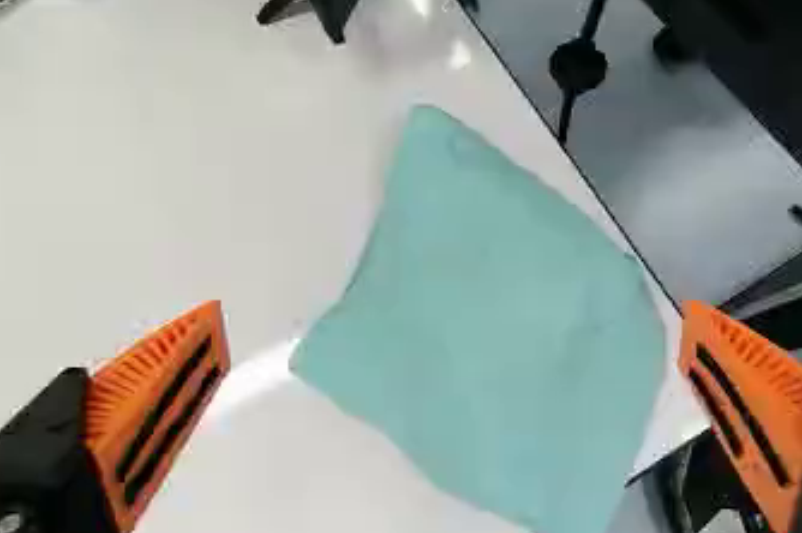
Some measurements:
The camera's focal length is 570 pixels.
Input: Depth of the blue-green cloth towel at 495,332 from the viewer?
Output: approx. 36.6 centimetres
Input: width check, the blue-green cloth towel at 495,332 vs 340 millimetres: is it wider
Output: no
